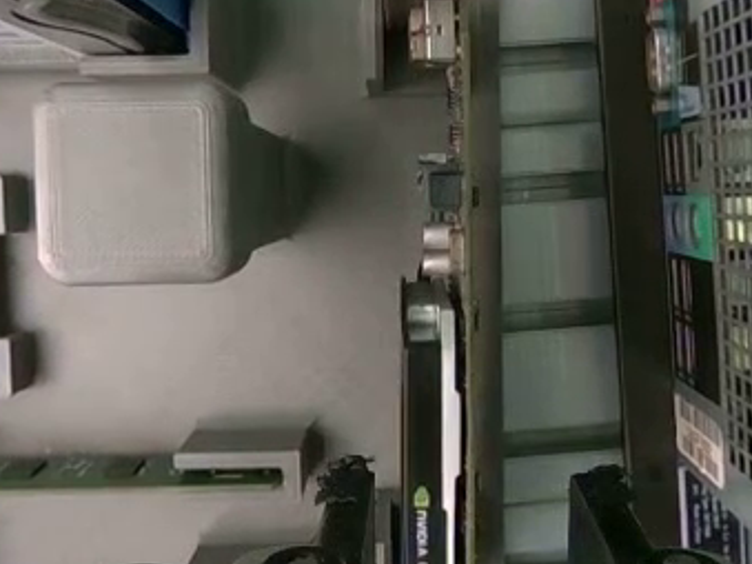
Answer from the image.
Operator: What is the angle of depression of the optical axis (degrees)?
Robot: 84°
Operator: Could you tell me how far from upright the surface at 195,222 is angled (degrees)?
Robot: 87°
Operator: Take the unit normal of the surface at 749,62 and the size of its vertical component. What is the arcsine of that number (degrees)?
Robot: 2°
